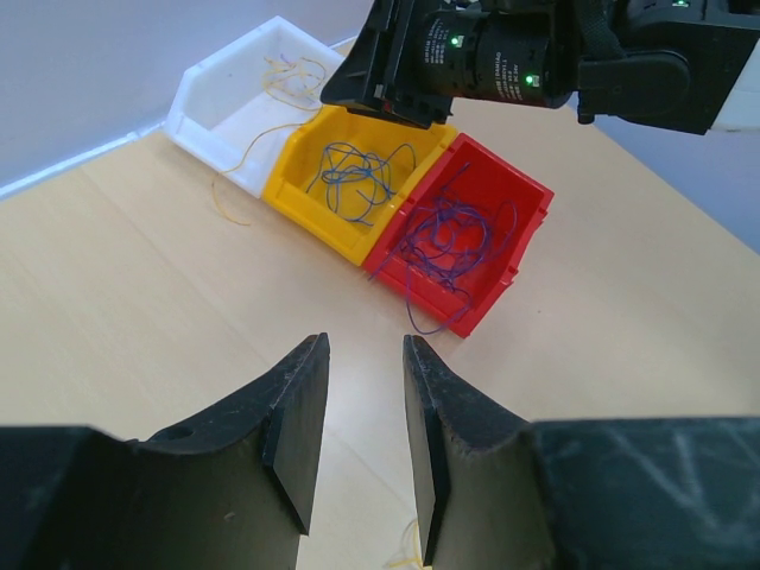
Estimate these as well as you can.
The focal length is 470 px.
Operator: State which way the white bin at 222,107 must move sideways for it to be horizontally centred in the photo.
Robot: right
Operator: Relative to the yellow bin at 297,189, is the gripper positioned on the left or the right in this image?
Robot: right
